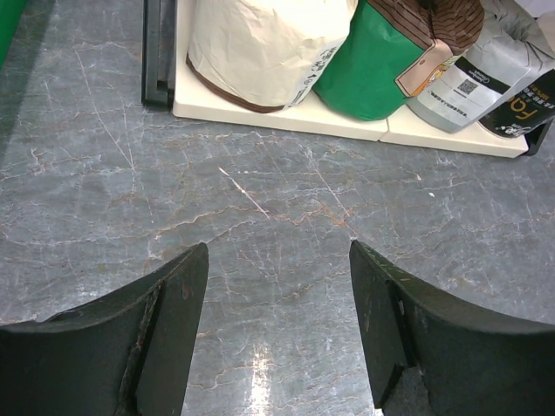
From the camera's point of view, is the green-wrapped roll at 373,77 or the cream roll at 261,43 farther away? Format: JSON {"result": "green-wrapped roll"}
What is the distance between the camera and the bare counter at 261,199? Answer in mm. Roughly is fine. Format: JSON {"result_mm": 332}
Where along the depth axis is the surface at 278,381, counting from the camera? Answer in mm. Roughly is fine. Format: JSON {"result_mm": 285}
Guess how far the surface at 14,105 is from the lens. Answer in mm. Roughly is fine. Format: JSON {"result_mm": 284}
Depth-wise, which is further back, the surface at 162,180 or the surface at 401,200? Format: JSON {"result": "surface at 401,200"}
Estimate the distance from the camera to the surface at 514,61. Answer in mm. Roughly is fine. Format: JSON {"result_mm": 309}
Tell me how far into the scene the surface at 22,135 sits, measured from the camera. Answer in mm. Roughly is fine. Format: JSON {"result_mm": 279}
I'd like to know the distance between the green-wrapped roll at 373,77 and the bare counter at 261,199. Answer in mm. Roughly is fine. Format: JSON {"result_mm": 151}
